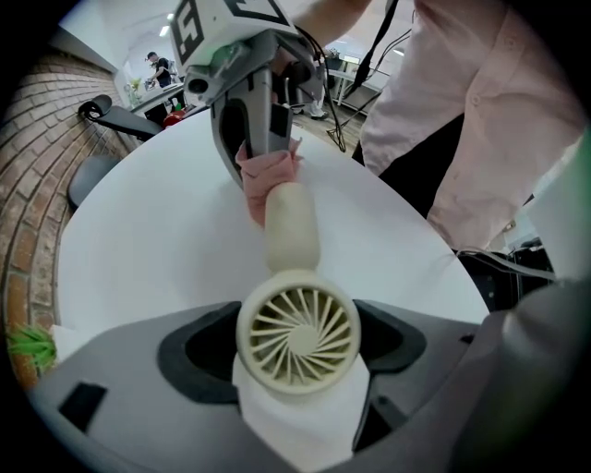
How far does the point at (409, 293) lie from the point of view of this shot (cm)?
Around 12.1 cm.
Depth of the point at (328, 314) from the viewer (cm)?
Maybe 8.1 cm.
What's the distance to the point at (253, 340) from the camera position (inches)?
2.8 in.
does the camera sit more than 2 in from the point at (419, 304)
Yes
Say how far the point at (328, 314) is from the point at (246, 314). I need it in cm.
Around 5.1 cm, point to point.
